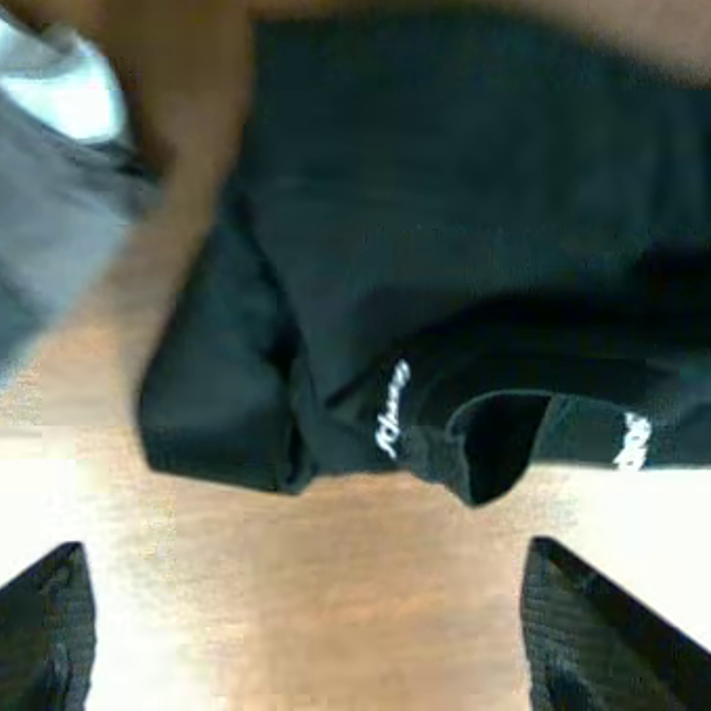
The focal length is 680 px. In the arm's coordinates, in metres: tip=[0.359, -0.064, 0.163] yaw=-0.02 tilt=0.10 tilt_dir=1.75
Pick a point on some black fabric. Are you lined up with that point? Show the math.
Black fabric: pixel (649, 263)
Spot straight below the gripper: (319, 287)
Offset right in the picture ≈ 0.116 m
Offset up in the picture ≈ 0.007 m
Picture right, in the arm's axes = (cos(yaw), sin(yaw)) = (cos(-0.02), sin(-0.02)) = (1.000, -0.020)
Picture up, in the arm's axes = (-sin(yaw), cos(yaw)) = (0.020, 1.000)
Move = offset right × picture right + offset up × picture up = 0.116 × (1.000, -0.020) + 0.007 × (0.020, 1.000) = (0.116, 0.005) m
New position = tip + move = (0.359, -0.064) + (0.116, 0.005) = (0.475, -0.059) m
Distance to move = √(0.116² + 0.005²) = 0.116 m
Lined up (within 0.02 m)? 0.116 ≥ 0.02, so no
